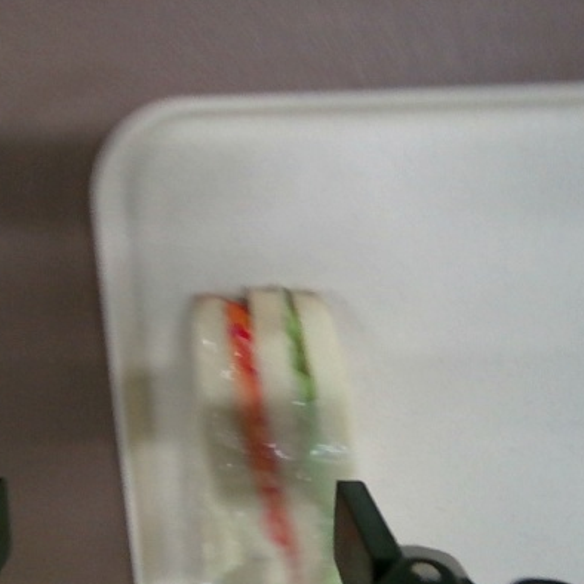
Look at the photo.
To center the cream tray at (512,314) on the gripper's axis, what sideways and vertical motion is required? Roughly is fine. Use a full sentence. The gripper is lined up with the cream tray at (512,314) once it moves 0.13 metres right and 0.04 metres up.
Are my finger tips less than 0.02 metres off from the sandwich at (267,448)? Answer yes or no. no
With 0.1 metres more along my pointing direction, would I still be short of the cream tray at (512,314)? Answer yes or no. no
